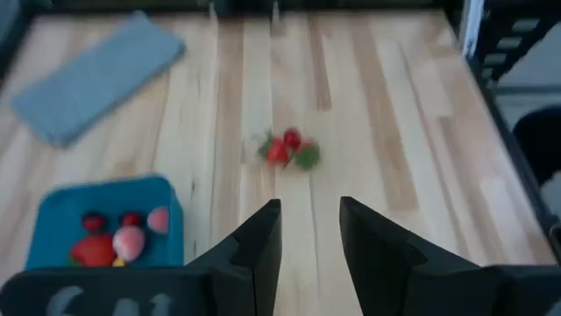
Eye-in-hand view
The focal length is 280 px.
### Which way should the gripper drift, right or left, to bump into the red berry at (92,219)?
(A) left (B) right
A

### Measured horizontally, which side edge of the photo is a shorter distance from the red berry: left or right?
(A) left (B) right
A

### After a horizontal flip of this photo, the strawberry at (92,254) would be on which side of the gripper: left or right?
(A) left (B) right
B

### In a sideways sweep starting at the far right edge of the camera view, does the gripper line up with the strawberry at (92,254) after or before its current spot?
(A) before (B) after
B

